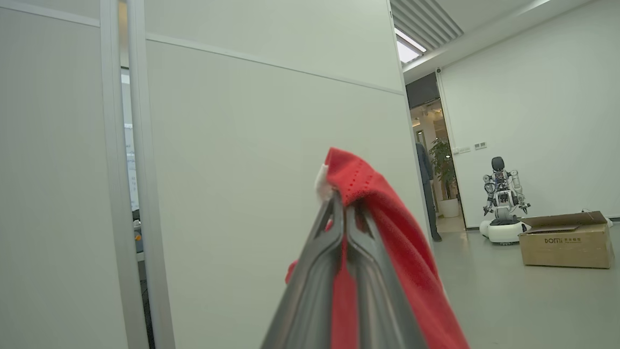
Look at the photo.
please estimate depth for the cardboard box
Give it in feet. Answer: Approx. 7 feet.
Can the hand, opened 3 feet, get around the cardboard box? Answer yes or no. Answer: Yes.
